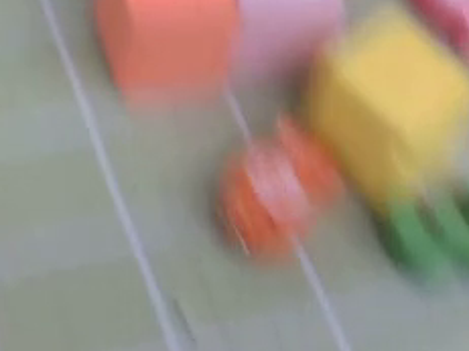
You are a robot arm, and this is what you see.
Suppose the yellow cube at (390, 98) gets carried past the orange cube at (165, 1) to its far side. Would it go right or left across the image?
left
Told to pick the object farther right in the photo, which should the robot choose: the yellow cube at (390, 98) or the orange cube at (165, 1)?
the yellow cube
